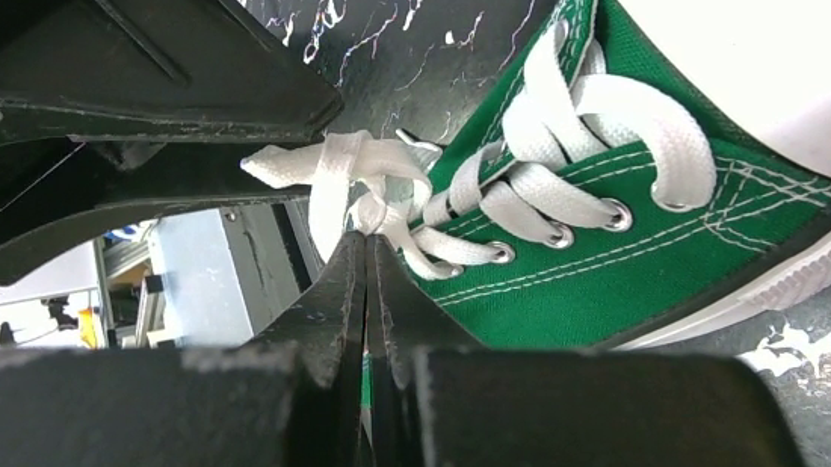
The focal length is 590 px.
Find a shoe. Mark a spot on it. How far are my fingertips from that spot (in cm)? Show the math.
Where the fingertips would meet: at (366, 243), depth ≈ 14.9 cm
Shoe: at (641, 191), depth ≈ 13.1 cm
Ahead = object depth - fingertip depth = 13.1 - 14.9 = -1.8 cm
Right of the fingertips ≈ 6.1 cm
Down from the fingertips ≈ -1.4 cm
Total distance = sqrt(ahead^2 + right^2 + down^2) = sqrt((-1.8)^2 + 6.1^2 + (-1.4)^2) = 6.5 cm
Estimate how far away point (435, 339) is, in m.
0.081
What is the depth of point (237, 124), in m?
0.137
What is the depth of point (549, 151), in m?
0.145
